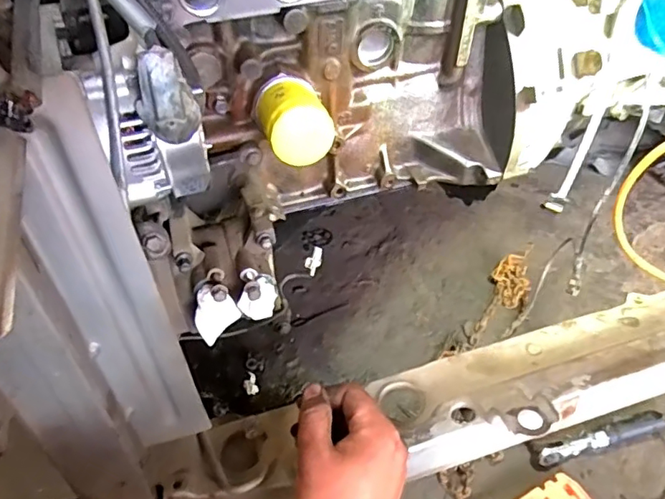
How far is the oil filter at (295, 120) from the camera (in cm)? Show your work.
Opposite edges: (272, 78), (318, 161)
True span ≈ 9.7 cm
Span in the image = √((318 - 272)² + (161 - 78)²) = 95 px
Focal length ≈ 550 px
Depth = focal length × true span / span in the image = 550 × 9.7 / 95 = 56.2 cm
